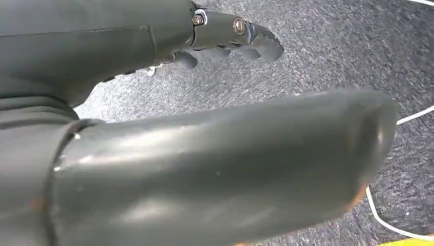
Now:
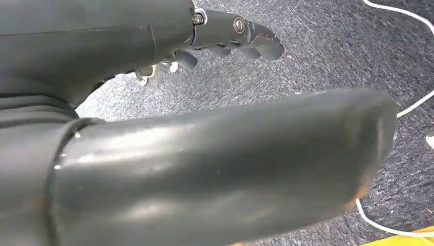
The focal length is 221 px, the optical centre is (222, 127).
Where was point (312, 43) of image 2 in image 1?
[329, 36]
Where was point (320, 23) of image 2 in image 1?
[338, 15]
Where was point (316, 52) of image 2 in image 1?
[332, 45]
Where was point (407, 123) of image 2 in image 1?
[429, 122]
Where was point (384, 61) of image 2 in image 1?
[406, 57]
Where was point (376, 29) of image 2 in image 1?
[399, 23]
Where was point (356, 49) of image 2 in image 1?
[376, 43]
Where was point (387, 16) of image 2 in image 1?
[412, 8]
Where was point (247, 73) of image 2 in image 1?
[259, 65]
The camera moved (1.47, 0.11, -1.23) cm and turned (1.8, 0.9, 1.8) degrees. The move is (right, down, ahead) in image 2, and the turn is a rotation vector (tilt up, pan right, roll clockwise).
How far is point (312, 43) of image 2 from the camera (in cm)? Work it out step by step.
Same point in image 1: (329, 36)
Lens distortion: small
Corrected for the turn = (329, 36) rotated by (-1.8, -0.9, -1.8) degrees = (321, 41)
Disparity in x = 321 - 312 = 9 px, too small to triangulate
Depth by eye ~ 50.8 cm
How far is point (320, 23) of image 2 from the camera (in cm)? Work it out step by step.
Same point in image 1: (338, 15)
Lens distortion: small
Corrected for the turn = (338, 15) rotated by (-1.8, -0.9, -1.8) degrees = (329, 21)
Disparity in x = 329 - 320 = 9 px, too small to triangulate
Depth by eye ~ 50.5 cm
